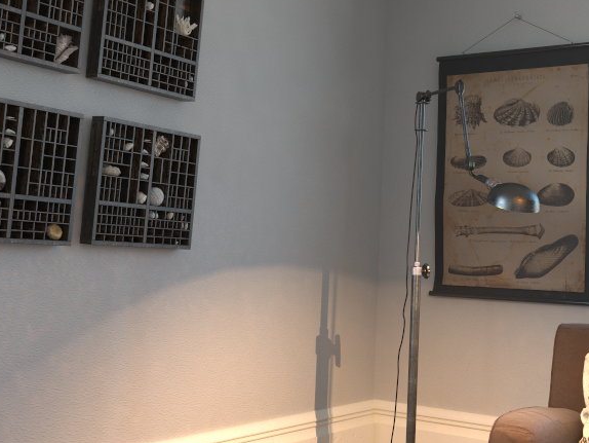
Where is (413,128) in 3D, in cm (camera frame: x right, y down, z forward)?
(58, -45, 442)

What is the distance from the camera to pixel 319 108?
4.06 m

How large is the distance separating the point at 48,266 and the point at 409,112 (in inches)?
85.6

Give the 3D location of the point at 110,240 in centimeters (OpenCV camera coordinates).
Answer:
(-61, 6, 301)

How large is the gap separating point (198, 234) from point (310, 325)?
84 cm

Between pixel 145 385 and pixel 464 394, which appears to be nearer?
pixel 145 385

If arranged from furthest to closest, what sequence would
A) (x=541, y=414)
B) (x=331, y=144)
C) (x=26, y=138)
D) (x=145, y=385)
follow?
(x=331, y=144) > (x=145, y=385) > (x=541, y=414) > (x=26, y=138)

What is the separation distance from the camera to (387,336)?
4442 millimetres

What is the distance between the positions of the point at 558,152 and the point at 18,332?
2.39 metres

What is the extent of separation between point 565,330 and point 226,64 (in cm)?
163

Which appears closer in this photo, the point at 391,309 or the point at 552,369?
the point at 552,369

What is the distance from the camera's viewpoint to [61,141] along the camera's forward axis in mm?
2821

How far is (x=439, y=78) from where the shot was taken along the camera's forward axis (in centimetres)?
430

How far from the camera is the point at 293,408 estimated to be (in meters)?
3.93

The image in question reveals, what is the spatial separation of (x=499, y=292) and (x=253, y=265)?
1.16 metres

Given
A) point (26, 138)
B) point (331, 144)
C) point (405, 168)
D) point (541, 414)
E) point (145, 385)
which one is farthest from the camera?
point (405, 168)

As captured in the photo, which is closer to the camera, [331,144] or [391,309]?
[331,144]

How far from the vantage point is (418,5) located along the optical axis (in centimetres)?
445

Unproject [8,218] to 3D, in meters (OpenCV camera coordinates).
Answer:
(-0.83, -0.01, 2.66)

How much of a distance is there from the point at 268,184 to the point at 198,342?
2.41 ft

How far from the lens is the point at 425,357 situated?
14.2 ft

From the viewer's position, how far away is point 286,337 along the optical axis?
3.88 m

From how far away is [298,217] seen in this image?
394 cm
